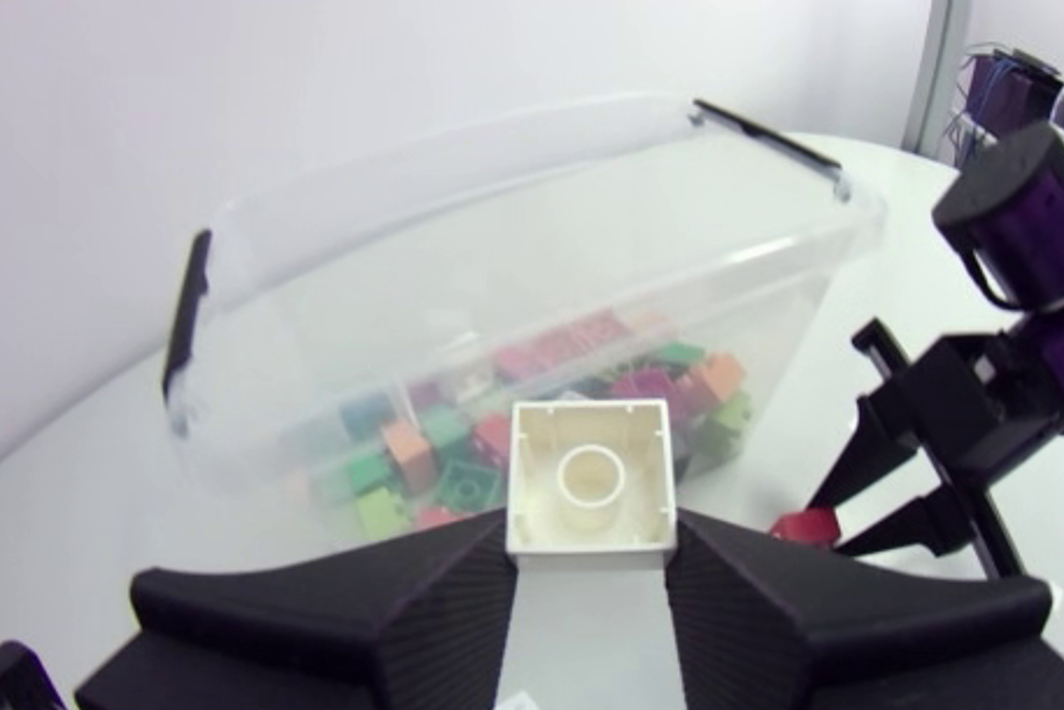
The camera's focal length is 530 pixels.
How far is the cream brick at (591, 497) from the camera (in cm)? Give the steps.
Real size: about 2.9 cm
Edges: (591, 401), (591, 552)
Size in pixels = 552 - 401 = 151 px
Depth = focal length * real size / size in pixels = 530 * 2.9 / 151 = 10.2 cm
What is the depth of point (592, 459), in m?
0.098
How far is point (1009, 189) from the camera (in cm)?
13.4
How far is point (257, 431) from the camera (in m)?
0.112
